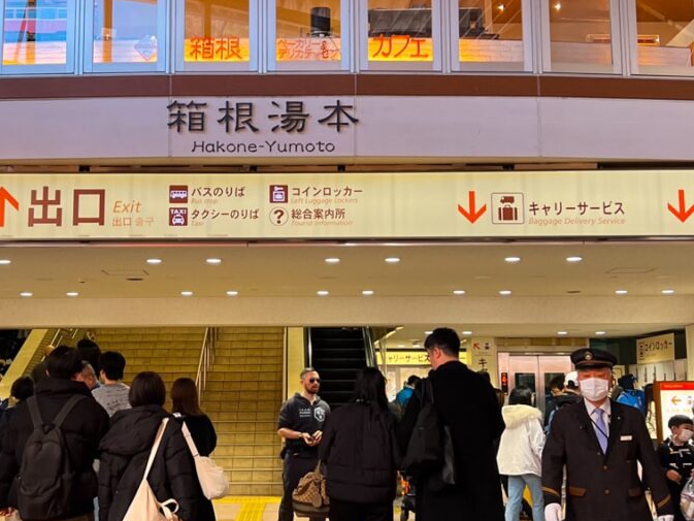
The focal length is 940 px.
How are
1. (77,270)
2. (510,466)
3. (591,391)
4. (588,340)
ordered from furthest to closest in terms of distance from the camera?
(588,340), (77,270), (510,466), (591,391)

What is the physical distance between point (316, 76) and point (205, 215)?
1.72 metres

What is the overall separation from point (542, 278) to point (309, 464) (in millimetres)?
4857

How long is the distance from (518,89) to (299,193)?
2.35m

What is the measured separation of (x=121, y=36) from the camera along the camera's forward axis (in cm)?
906

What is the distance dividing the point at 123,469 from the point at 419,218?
4575 millimetres

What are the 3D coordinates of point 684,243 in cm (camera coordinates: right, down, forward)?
(324, -16, 925)

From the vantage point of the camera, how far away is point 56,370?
199 inches

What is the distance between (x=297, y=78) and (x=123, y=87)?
5.51 ft

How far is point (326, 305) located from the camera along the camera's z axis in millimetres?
13793

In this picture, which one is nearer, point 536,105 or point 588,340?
point 536,105

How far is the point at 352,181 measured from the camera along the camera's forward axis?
884 centimetres

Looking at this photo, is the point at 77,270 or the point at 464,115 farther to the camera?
the point at 77,270

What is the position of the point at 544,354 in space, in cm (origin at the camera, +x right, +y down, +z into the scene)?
(421, 199, 2040)

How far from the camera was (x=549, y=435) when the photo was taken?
5.20m

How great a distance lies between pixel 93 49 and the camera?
9.00 meters

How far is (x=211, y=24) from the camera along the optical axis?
359 inches

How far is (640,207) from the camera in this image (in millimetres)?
8939

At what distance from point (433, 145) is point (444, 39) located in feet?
3.58

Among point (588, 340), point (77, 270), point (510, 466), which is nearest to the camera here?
point (510, 466)

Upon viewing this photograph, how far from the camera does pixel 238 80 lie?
29.4ft

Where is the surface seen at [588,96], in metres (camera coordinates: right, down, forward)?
(2.32, -1.59, 9.19)

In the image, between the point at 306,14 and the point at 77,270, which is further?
the point at 77,270
